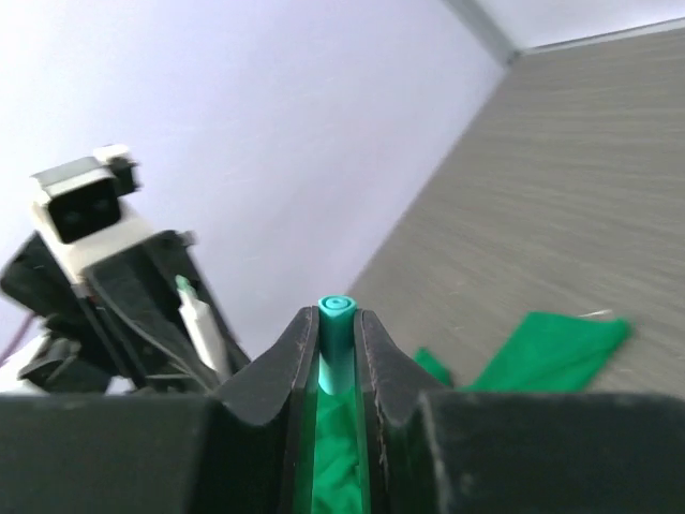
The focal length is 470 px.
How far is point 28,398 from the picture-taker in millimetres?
34

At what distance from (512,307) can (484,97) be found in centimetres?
49.6

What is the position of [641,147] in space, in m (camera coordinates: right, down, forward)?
(0.308, -0.113, 0.473)

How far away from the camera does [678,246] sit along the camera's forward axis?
0.38 metres

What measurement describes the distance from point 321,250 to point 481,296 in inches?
14.31

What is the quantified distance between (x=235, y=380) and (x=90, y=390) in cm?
33.3

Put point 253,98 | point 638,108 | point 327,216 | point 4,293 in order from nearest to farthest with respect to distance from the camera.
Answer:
point 4,293
point 638,108
point 253,98
point 327,216

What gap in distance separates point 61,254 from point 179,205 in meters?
0.48

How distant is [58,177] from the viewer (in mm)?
266

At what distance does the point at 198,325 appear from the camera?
250mm

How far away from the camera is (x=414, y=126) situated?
2.679 feet

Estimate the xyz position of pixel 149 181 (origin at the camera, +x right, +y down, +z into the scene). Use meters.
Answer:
(-0.300, -0.117, 0.722)

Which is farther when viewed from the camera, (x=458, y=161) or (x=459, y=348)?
(x=458, y=161)

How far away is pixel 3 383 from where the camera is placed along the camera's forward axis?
1.238ft

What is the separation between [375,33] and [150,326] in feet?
2.14

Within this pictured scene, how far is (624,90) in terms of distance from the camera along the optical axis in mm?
539

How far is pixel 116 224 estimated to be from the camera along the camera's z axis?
297mm

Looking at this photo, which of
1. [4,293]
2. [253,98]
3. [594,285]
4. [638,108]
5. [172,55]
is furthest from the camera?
[253,98]

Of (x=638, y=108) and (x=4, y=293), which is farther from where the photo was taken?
(x=638, y=108)

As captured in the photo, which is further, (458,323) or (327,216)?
(327,216)

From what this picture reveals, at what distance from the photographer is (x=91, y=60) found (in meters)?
0.65

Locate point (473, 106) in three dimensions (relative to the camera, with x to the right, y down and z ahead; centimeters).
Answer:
(23.7, -27.1, 83.8)

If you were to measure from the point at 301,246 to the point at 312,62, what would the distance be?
0.30m
